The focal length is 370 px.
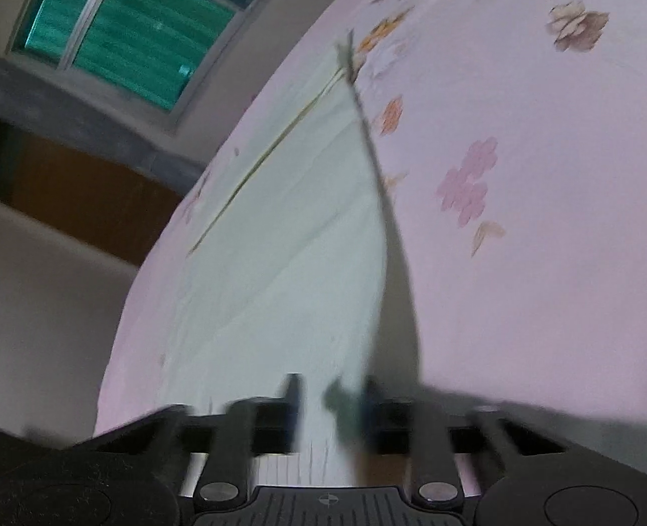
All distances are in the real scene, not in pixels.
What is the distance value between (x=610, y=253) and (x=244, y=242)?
34.2cm

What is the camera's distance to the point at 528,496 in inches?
1.84

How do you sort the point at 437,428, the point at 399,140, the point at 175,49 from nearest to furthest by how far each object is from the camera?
the point at 437,428, the point at 399,140, the point at 175,49

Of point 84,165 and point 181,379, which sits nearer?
point 181,379

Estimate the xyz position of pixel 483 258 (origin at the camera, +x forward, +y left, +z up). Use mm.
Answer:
(146, -67, 3)

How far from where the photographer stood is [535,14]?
17.1 cm

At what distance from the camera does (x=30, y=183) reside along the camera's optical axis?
2.124 metres

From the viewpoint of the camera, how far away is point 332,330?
0.205 m

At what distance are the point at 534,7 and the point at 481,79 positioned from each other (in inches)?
3.00

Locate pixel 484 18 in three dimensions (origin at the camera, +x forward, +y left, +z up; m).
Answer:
(0.214, -0.116, 0.184)

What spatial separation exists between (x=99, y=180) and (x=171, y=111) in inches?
28.31

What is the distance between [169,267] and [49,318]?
86.63 inches

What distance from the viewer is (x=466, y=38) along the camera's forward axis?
221 millimetres

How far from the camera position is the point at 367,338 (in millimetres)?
180

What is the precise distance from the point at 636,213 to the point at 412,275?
0.352ft

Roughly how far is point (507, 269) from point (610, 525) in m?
0.111

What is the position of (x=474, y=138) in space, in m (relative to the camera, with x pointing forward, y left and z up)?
(0.178, -0.079, 0.067)

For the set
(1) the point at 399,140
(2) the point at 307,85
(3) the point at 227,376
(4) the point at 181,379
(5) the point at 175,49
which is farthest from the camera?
(5) the point at 175,49

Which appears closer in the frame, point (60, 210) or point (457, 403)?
point (457, 403)

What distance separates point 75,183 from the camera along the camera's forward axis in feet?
7.242

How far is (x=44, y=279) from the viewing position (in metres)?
2.230

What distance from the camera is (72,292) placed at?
2.350 metres
